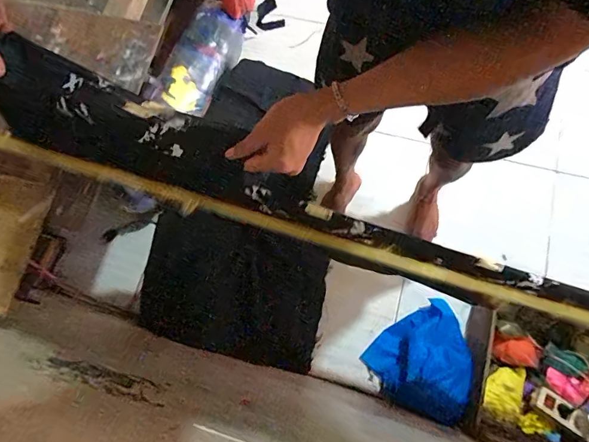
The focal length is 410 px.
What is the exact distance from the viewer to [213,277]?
130.5 cm

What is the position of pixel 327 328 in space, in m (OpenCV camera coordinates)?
(0.102, 0.322, 1.314)

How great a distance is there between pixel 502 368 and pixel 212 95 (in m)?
1.219

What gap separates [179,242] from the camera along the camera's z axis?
1.328 m

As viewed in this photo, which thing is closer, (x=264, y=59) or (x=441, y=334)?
(x=441, y=334)

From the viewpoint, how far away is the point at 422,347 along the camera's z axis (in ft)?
3.885

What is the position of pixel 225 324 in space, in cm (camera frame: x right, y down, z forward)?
(-20.7, 29.9, 127.5)

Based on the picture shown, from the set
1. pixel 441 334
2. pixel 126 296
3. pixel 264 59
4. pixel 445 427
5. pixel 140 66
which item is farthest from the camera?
pixel 264 59

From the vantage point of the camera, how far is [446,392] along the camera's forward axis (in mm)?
1112

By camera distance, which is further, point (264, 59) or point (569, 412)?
point (264, 59)

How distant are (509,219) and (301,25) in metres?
1.084

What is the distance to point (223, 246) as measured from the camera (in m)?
1.331

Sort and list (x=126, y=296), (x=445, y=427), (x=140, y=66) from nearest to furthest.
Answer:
(x=140, y=66), (x=445, y=427), (x=126, y=296)

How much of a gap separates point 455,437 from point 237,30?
1.444 meters

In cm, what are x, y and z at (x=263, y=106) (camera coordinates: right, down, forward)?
(-11.4, -42.1, 145.6)

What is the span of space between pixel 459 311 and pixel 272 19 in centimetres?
128.7

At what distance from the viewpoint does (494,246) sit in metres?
1.400

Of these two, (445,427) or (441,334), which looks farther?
(441,334)

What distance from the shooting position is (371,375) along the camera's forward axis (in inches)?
49.27

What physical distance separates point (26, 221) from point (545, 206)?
4.827 feet

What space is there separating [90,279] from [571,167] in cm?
172.0

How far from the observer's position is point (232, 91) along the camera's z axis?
1457 mm

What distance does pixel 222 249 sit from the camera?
133.2 centimetres
